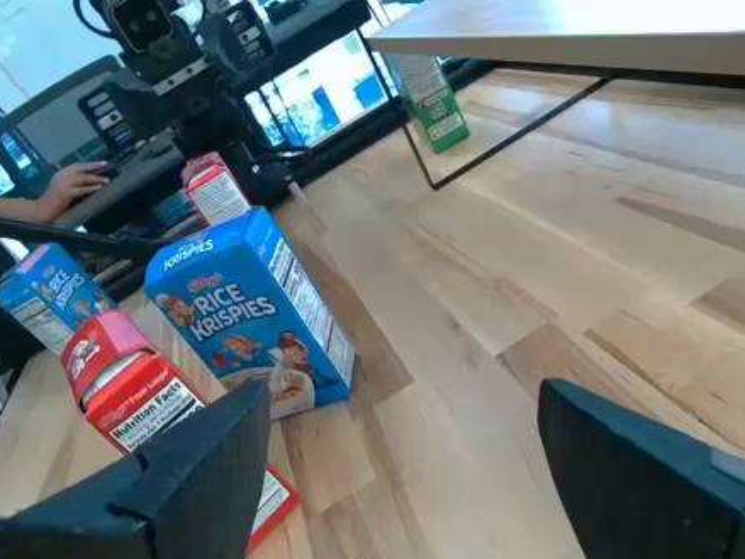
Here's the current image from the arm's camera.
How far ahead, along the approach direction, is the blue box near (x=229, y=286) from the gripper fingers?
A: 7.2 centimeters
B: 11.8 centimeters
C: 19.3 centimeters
C
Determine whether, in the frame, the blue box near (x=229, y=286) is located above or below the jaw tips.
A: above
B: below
A
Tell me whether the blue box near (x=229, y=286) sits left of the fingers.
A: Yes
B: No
A
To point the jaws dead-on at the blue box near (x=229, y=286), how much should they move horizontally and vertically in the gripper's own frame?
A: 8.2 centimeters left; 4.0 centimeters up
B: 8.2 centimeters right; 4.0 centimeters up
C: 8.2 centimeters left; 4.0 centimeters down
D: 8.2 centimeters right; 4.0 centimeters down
C
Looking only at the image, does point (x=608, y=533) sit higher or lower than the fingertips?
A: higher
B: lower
B
